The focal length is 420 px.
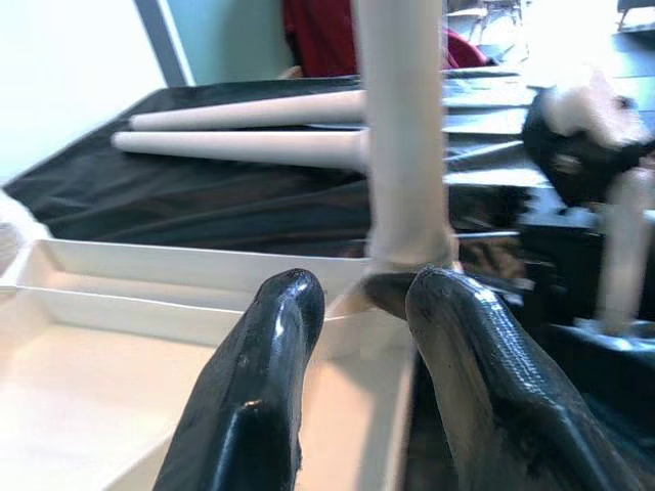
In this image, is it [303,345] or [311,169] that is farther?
[311,169]

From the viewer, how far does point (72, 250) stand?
301mm

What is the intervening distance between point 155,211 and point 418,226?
0.27 m

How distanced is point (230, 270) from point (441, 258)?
0.14 metres

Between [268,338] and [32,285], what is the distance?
0.30 m

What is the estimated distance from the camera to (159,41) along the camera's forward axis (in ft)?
2.73

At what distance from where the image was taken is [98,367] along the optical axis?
230 millimetres

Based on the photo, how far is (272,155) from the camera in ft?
1.38

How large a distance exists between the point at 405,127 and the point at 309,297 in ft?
0.33

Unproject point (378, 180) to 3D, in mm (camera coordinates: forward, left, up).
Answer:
(189, -21, 29)

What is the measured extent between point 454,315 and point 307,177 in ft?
1.08

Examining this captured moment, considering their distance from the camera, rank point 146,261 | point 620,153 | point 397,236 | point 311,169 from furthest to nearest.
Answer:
point 311,169, point 146,261, point 397,236, point 620,153

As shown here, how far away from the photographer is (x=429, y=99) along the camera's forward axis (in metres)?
0.16

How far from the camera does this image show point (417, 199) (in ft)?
0.61

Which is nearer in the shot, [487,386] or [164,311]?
[487,386]

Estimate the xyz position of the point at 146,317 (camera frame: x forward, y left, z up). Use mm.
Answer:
(243, 108, -43)

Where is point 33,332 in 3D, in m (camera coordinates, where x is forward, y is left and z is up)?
(0.259, 0.186, -0.055)

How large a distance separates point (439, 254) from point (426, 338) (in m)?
0.12

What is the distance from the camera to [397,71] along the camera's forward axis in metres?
0.15

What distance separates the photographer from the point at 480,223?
313mm

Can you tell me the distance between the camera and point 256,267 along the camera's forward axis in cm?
26.3

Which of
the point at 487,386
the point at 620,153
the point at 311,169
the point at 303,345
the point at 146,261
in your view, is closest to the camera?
the point at 487,386
